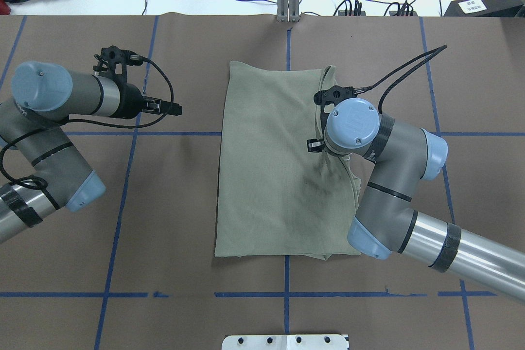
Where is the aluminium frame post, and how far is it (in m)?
(288, 10), 0.986 m
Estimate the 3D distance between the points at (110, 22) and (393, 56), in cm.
85.5
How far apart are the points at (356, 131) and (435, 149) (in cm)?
13.1
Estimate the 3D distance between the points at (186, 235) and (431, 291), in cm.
57.5
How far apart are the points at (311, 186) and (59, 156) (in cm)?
52.0
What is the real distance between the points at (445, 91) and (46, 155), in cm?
93.9
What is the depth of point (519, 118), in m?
0.929
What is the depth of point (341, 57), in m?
0.990
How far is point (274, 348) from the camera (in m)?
0.707
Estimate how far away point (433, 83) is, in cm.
96.6
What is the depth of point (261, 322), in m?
0.737
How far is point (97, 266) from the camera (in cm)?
77.2
